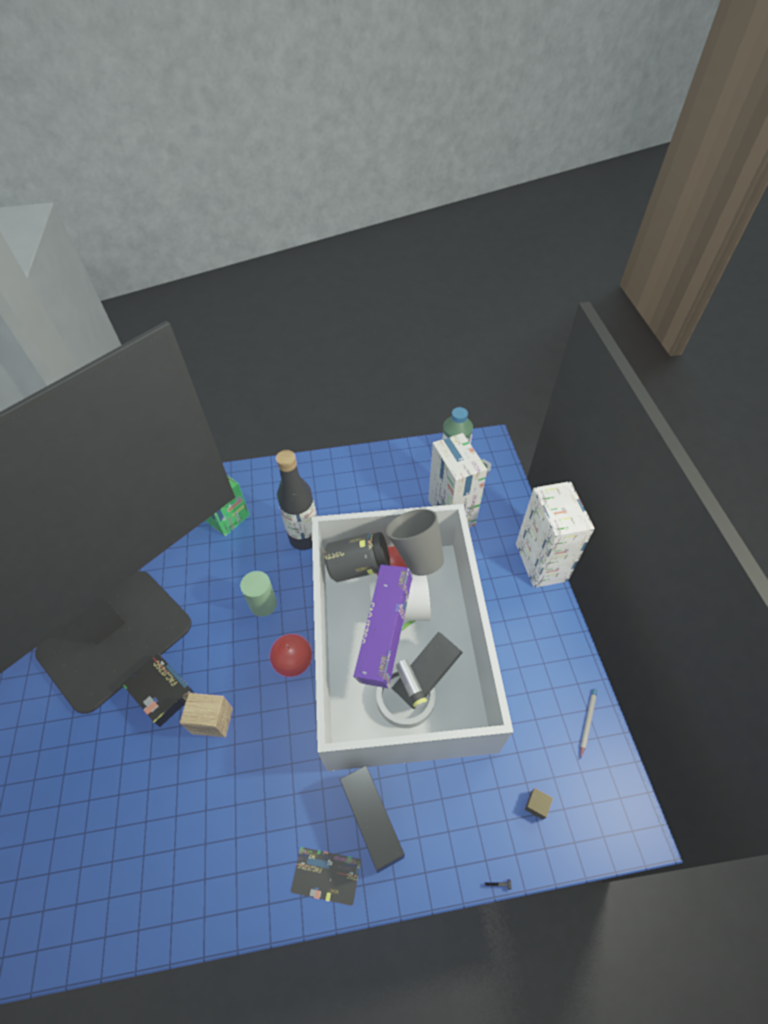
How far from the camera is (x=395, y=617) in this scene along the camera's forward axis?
0.854 m

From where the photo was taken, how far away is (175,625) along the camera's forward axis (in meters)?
0.974

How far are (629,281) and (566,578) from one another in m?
2.188

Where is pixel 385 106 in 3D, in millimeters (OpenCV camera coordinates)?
(7, -1924, 2692)

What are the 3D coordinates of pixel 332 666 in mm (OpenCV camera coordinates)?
(-85, 254, 934)

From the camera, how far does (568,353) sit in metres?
1.109

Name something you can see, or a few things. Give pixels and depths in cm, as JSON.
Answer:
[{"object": "box", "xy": [158, 690], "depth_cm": 88.8}, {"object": "bottle", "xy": [295, 502], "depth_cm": 95.3}]

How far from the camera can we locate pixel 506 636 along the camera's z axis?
0.963 meters

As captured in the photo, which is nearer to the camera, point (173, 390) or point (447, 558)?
point (173, 390)

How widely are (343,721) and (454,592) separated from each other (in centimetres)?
29.2

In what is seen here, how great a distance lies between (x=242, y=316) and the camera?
2645 millimetres

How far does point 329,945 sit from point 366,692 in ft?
2.581

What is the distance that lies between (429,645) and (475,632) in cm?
8.8

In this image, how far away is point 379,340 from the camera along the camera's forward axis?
2.526 metres

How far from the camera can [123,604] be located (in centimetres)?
99.9

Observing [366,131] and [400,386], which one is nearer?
[400,386]

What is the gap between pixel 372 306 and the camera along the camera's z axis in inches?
105.29

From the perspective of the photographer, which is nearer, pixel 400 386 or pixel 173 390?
pixel 173 390
